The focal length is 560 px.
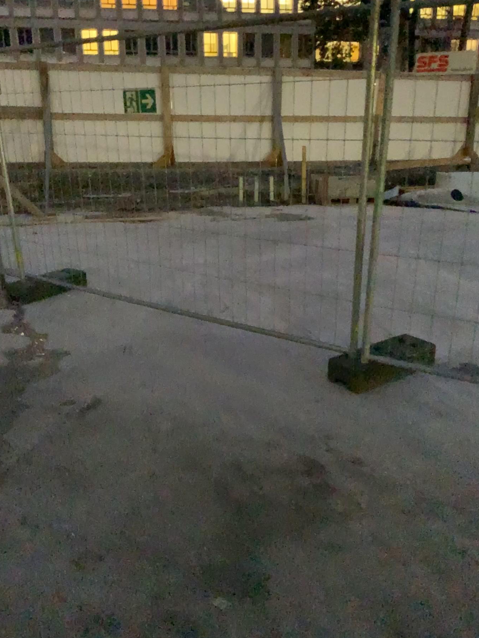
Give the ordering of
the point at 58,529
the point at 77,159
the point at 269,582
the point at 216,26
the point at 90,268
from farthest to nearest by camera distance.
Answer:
the point at 90,268, the point at 77,159, the point at 216,26, the point at 58,529, the point at 269,582

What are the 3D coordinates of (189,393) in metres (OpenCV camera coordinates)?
(-0.28, 0.41, 3.12)

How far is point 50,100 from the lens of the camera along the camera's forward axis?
4091 mm

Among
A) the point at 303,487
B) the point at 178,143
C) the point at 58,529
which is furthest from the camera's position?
the point at 178,143

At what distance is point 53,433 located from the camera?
273 centimetres

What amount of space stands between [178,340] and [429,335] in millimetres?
1732

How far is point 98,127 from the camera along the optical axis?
3.93 meters

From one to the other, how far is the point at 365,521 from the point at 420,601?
384mm

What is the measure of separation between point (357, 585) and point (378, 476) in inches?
24.7

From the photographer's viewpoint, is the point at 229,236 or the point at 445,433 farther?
the point at 229,236

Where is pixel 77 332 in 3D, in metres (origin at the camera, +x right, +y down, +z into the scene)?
(-1.14, 0.10, 3.99)

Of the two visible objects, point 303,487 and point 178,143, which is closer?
point 303,487

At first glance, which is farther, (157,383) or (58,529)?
(157,383)

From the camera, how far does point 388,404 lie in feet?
9.86

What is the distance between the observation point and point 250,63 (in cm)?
310

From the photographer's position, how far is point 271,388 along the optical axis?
125 inches

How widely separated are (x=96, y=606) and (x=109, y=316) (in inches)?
107

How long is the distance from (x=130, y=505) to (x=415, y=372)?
1.91 meters

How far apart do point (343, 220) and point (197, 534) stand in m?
1.81

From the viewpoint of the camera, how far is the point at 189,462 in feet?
8.18

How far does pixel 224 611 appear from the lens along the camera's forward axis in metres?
1.76

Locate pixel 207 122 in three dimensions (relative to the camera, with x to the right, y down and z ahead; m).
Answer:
(-0.19, -1.19, 3.37)

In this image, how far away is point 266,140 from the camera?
3.19m
